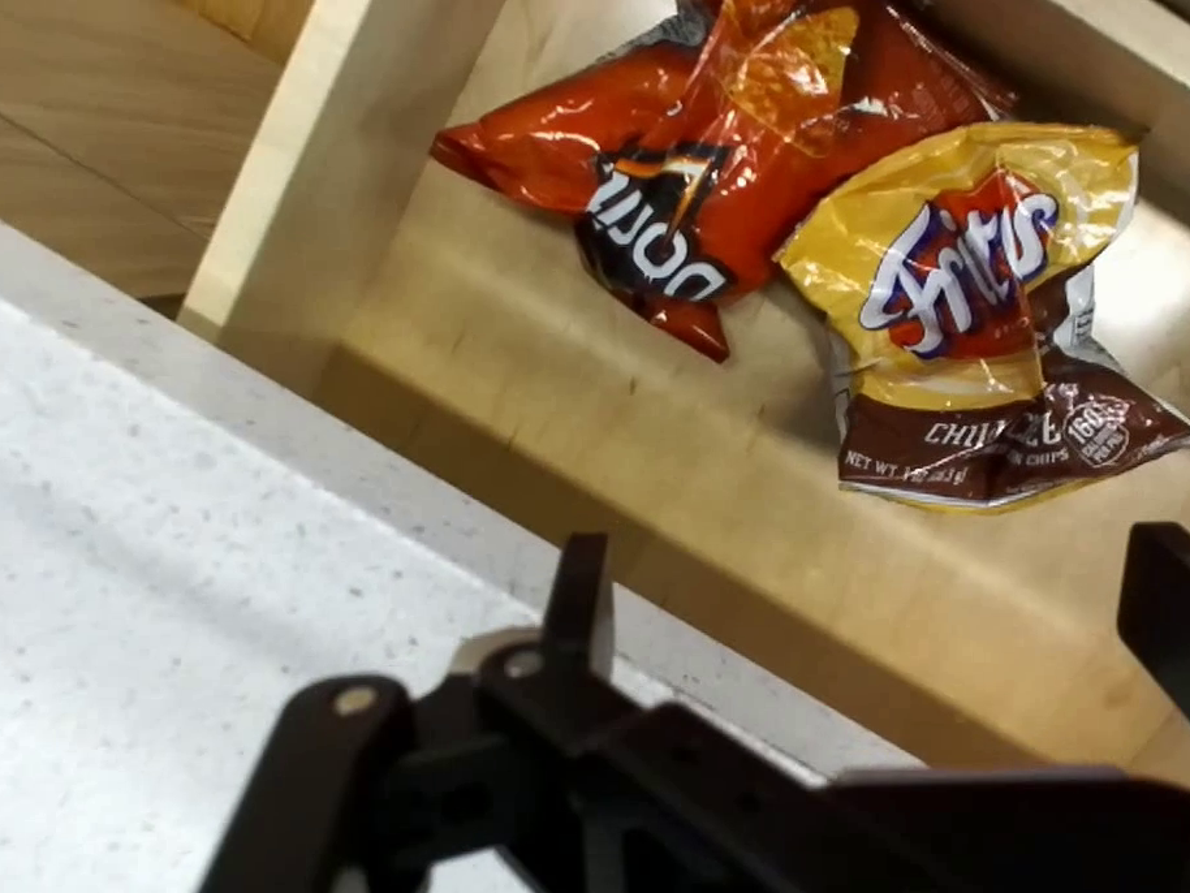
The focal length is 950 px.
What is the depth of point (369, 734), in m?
0.102
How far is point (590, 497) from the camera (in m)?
0.365
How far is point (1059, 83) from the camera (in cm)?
28.8
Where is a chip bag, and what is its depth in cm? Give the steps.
Position in the image: (996, 414)
Opposite edges: (938, 137), (1039, 497)
Apparent size = sqrt((1039 - 938)**2 + (497 - 137)**2) = 374 px
Physical size ~ 11.2 cm
Depth = focal length * physical size / apparent size = 950 * 11.2 / 374 = 28.4 cm
